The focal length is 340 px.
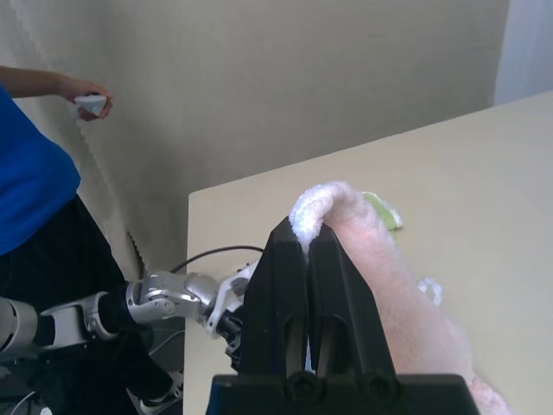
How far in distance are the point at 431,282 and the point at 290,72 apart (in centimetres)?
90.7

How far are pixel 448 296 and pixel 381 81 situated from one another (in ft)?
3.114

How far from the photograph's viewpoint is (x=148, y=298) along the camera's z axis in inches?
18.24

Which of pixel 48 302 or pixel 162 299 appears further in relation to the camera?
pixel 48 302

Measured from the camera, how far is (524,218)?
51.6 cm

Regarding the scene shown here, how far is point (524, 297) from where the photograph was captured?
16.72 inches

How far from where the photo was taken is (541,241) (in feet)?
1.564

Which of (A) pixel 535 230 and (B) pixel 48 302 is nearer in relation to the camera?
(A) pixel 535 230

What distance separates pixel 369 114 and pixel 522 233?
2.844 feet

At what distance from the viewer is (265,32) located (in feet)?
3.575

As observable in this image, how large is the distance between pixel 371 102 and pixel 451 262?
2.912ft

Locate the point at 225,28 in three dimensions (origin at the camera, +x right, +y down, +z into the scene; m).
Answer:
(-0.146, -0.570, 1.076)

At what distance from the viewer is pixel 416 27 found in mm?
1110

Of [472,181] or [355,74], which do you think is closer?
[472,181]

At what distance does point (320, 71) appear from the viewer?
46.09 inches

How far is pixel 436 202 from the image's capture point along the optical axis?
599 mm

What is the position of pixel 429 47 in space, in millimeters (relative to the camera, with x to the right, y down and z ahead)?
(539, -546, 1149)
